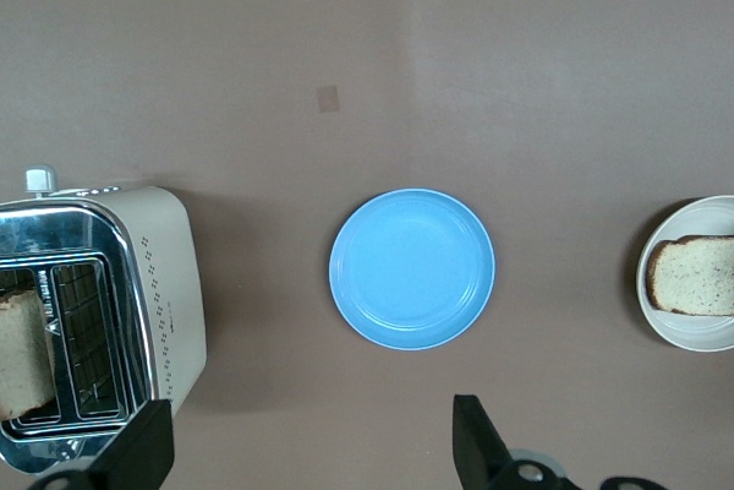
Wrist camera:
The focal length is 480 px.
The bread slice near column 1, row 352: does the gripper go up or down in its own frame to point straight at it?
down
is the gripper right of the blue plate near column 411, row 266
no
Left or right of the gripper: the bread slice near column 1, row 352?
left
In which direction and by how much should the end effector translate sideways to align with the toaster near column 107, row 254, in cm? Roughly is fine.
left 19 cm
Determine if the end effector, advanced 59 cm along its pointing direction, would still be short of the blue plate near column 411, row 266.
no
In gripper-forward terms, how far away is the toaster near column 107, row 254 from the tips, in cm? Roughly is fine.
23 cm
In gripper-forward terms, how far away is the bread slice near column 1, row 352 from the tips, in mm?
211 mm
